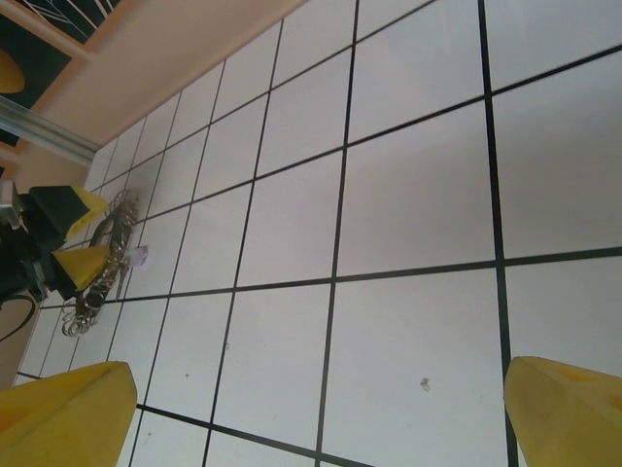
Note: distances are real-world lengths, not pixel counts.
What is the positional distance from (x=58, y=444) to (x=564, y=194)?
0.663 ft

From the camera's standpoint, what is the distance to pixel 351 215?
0.837 feet

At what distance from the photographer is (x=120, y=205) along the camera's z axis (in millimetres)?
534

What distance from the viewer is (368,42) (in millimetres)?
304

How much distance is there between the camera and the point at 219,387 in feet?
0.925

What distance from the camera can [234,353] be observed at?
0.930ft

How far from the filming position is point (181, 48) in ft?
1.701

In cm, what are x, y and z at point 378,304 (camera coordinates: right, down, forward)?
(3.9, 3.8, 21.9)

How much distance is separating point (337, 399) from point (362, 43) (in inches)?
10.49

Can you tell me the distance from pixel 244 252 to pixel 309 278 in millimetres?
79

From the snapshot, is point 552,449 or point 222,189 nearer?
point 552,449

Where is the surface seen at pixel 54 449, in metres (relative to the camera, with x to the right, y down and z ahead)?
(-0.044, 0.037, 0.066)

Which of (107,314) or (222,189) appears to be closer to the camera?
(222,189)

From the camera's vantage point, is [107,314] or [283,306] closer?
[283,306]

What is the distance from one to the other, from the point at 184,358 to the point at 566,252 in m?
0.285

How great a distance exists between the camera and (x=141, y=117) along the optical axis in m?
0.640

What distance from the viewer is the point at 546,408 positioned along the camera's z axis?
0.076 metres

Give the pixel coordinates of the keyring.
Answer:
(92, 303)
